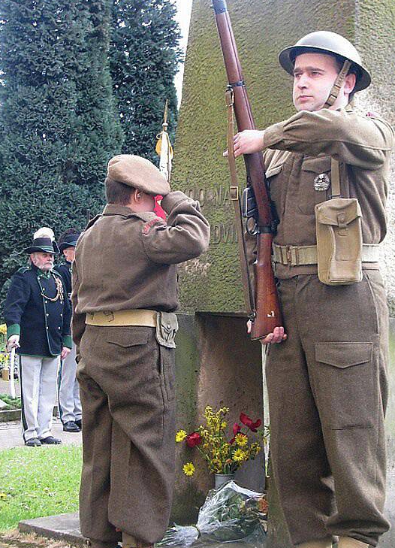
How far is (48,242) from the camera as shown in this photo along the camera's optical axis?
352 inches

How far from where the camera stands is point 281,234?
3.59 meters

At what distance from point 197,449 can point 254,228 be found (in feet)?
5.17

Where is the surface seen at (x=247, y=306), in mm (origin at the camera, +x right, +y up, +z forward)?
(202, -131, 3679)

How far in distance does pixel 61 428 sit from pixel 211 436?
5945mm

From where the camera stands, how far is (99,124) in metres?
18.5

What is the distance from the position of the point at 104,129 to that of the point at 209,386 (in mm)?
14329

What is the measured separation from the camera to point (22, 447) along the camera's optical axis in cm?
875

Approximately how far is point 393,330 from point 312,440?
0.85 metres

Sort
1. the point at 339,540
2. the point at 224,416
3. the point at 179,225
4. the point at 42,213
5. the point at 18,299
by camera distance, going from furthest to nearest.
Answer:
the point at 42,213 > the point at 18,299 > the point at 224,416 > the point at 179,225 > the point at 339,540

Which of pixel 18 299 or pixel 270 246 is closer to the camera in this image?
pixel 270 246

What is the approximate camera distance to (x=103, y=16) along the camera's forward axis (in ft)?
61.0

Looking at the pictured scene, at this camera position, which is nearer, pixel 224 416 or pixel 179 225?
pixel 179 225

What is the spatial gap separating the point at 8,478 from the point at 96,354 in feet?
10.2

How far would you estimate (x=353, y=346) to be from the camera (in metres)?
3.33

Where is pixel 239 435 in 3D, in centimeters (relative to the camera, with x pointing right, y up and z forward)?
(22, -85, 482)

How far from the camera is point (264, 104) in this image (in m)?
4.46

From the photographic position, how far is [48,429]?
9.21m

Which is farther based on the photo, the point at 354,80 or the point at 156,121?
the point at 156,121

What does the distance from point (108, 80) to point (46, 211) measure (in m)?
3.01

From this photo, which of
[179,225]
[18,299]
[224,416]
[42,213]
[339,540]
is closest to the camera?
[339,540]

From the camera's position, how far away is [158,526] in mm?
3992

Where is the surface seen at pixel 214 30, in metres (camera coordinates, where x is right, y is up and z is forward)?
(0.09, 1.30, 4.88)
